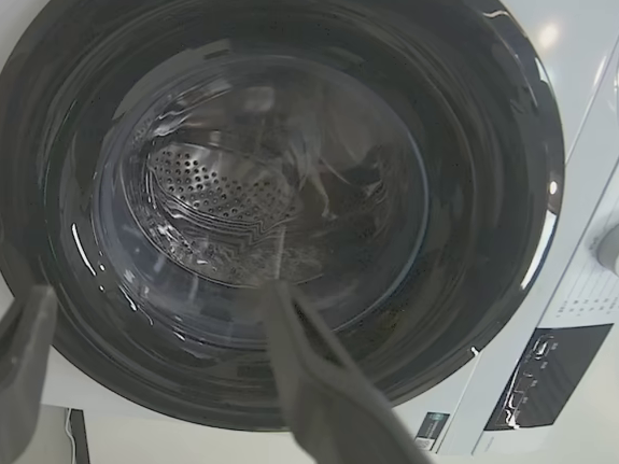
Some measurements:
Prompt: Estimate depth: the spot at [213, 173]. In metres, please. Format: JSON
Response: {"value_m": 0.537}

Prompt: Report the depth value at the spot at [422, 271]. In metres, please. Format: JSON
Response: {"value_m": 0.542}

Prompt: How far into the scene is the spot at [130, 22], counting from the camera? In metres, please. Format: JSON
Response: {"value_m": 0.397}

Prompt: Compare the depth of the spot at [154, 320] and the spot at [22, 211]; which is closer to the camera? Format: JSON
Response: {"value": "spot at [22, 211]"}

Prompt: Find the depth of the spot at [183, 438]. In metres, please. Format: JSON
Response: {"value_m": 1.502}

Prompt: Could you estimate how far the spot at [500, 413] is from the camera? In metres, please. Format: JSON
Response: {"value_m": 0.727}

